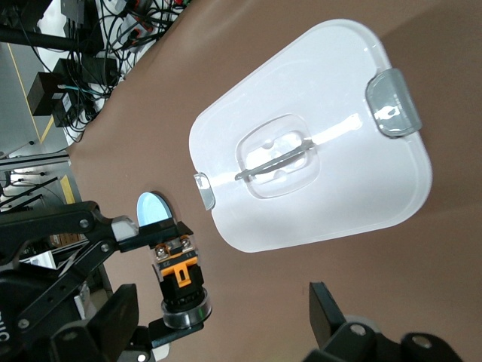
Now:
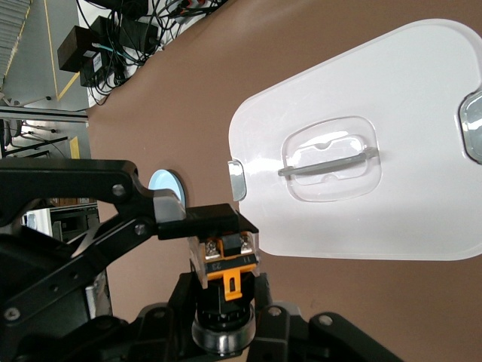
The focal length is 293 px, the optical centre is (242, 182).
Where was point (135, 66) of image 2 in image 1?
[102, 99]
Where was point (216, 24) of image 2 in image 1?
[166, 48]
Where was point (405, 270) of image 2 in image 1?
[374, 242]
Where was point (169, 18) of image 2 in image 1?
[123, 50]
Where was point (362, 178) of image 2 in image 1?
[306, 168]
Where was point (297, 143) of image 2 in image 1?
[248, 147]
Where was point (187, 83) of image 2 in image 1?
[152, 107]
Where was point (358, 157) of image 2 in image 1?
[297, 150]
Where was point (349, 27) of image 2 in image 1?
[281, 31]
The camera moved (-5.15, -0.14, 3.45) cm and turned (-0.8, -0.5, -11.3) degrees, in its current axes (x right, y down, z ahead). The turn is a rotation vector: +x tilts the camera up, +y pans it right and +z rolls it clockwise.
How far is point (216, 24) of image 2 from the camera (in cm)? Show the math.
In image 1: (166, 48)
Lens distortion: small
With the camera's turn undone = (166, 48) rotated by (0.8, 0.5, 11.3) degrees = (196, 31)
Parallax in x = 196 - 216 = -20 px
Pixels from centre = 196 - 242 = -46 px
Depth = (focal length * move right - pixels from centre * move ahead) / parallax = (293 * (-5.15) - (-46) * 3.45) / (-20) = (-1508.95 - (-158.7)) / (-20) = -1350.25 / (-20) = 67.5 cm
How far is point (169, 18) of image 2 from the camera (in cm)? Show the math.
In image 1: (123, 50)
Lens distortion: small
With the camera's turn undone = (123, 50) rotated by (0.8, 0.5, 11.3) degrees = (154, 25)
Parallax in x = 154 - 169 = -15 px
Pixels from centre = 154 - 242 = -88 px
Depth = (focal length * move right - pixels from centre * move ahead) / parallax = (293 * (-5.15) - (-88) * 3.45) / (-15) = (-1508.95 - (-303.6)) / (-15) = -1205.35 / (-15) = 80.4 cm
